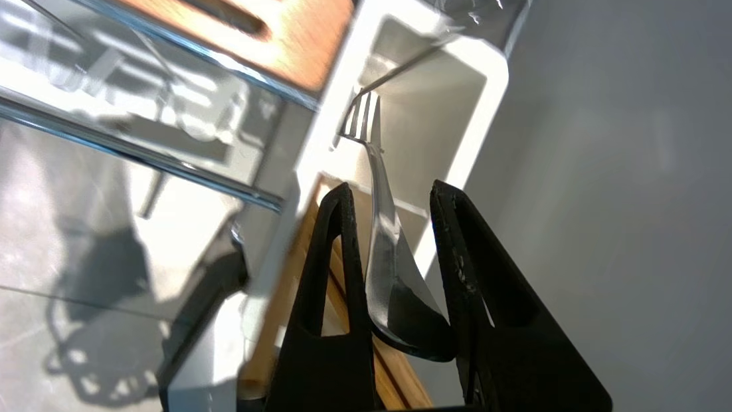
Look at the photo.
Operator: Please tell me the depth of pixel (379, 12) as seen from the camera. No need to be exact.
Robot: Estimated at 17cm.
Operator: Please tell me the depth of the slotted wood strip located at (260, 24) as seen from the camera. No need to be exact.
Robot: Estimated at 17cm.
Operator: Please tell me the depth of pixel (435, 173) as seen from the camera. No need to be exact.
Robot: Estimated at 22cm.
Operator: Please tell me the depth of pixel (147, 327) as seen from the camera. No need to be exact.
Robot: Estimated at 73cm.
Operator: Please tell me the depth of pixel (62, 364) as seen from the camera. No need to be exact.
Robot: Estimated at 70cm.
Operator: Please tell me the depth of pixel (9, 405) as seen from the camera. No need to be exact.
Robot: Estimated at 68cm.
